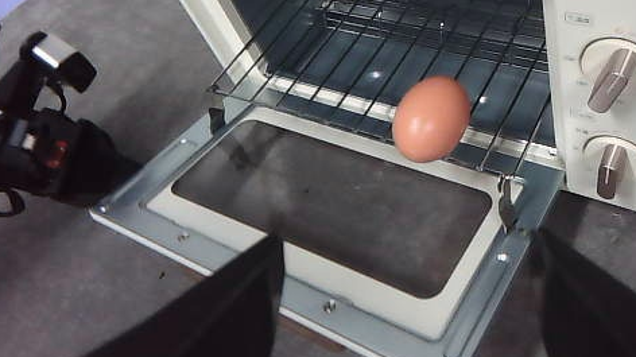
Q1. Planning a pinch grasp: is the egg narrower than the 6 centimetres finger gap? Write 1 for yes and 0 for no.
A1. 1

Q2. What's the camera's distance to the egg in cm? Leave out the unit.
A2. 35.1

